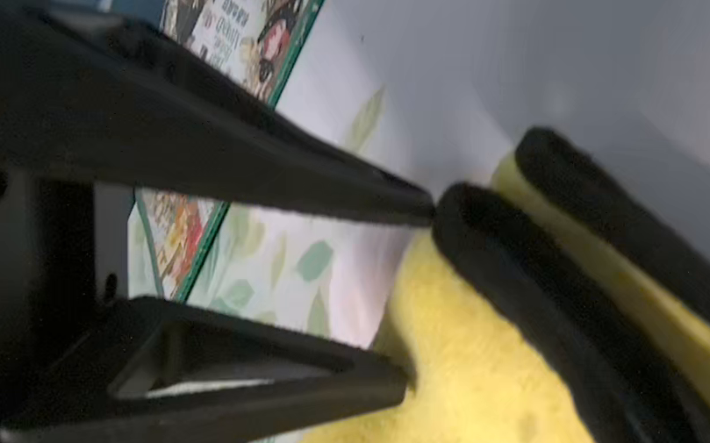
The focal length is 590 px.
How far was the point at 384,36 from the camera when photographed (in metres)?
0.24

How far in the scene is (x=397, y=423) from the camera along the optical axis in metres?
0.14

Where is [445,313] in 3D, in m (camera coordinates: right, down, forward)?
(0.021, 0.020, 0.134)

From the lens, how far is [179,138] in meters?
0.11

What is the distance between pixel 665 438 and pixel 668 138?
0.06 meters

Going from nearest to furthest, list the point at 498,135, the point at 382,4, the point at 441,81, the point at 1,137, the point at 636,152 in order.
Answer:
the point at 1,137
the point at 636,152
the point at 498,135
the point at 441,81
the point at 382,4

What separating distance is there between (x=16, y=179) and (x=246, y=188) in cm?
3.5

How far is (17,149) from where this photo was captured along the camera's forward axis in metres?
0.10

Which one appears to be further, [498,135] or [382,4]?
[382,4]

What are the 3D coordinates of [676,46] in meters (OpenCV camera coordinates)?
(0.072, -0.037, 0.125)

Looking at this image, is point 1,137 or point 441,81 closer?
point 1,137

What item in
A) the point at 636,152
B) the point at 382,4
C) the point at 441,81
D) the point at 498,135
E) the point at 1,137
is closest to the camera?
the point at 1,137

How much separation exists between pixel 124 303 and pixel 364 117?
0.392 feet

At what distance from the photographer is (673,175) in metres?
0.12

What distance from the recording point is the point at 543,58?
16.2 cm

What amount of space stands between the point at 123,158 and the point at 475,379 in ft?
0.25

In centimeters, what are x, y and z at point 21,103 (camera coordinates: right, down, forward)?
(-4.5, -1.4, 10.4)

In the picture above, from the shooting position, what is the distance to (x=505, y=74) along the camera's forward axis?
0.571 feet

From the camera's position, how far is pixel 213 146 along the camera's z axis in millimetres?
112

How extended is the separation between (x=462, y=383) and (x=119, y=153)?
2.96 inches

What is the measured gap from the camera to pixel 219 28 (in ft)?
1.33

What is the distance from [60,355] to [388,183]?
0.07 m
